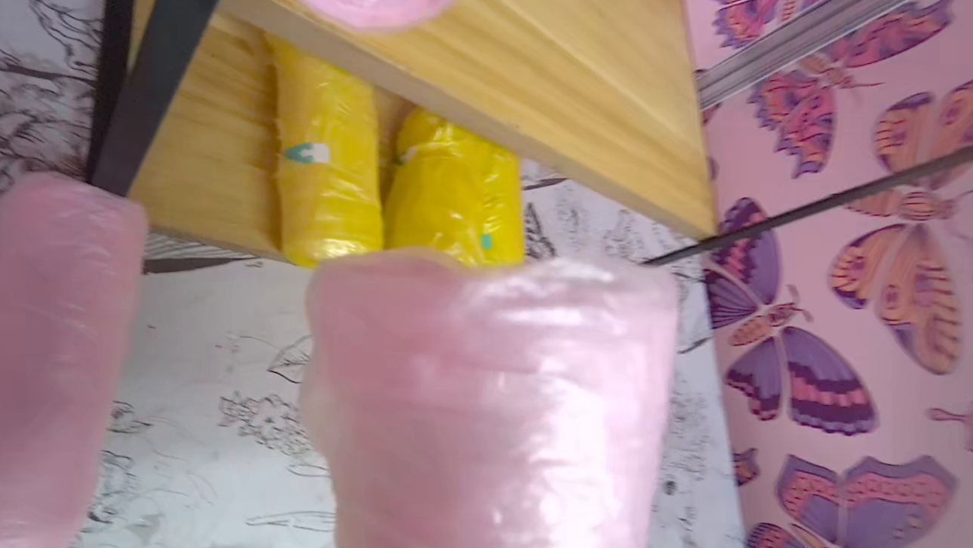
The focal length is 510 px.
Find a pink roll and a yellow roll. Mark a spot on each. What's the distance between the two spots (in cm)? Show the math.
Pink roll: pixel (13, 439), depth ≈ 18.2 cm
Yellow roll: pixel (328, 170), depth ≈ 27.5 cm
Offset in the image plane ≈ 14.7 cm
Depth offset = 27.5 − 18.2 = 9.3 cm
Straight-line distance = √(offset in the image plane² + depth offset²) = √(14.7² + 9.3²) = 17.4 cm
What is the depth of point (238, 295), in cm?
28.3
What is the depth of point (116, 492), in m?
0.230
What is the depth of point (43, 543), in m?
0.186
